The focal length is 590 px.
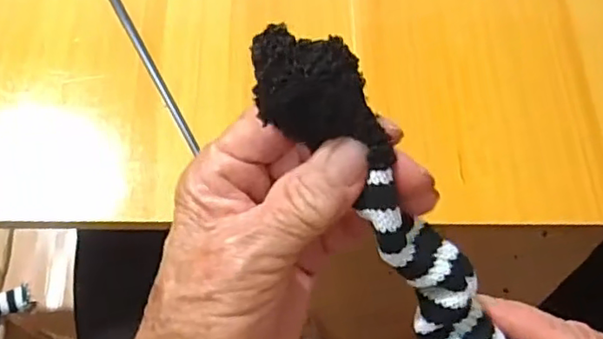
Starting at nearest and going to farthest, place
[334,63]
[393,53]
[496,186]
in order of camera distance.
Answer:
[334,63] < [496,186] < [393,53]

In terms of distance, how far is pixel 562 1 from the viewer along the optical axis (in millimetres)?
434

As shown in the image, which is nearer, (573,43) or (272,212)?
(272,212)

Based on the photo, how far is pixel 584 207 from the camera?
0.370 meters

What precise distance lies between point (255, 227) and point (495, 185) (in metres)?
0.223

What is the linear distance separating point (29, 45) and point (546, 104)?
0.353 metres

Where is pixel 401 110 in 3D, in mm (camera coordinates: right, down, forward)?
(66, -39, 393)

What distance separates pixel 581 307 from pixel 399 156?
0.484 meters

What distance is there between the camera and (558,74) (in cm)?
41.0

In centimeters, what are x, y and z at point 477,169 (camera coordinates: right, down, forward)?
(11.2, 0.0, 37.8)

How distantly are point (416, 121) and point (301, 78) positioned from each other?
214 mm

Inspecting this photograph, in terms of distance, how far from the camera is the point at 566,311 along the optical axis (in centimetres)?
59.9

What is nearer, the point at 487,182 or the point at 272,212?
the point at 272,212

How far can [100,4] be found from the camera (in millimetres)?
420

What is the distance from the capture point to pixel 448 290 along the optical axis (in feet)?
0.705

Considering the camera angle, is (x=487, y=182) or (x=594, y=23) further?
(x=594, y=23)

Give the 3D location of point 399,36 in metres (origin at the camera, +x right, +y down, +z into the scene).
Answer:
(0.069, -0.094, 0.417)

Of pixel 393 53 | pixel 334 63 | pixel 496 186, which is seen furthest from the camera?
pixel 393 53

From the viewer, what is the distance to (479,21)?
16.61 inches

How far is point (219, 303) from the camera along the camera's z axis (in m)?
0.192

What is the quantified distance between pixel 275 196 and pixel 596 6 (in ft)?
1.130

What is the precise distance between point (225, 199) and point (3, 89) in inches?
9.79

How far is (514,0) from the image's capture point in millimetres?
433
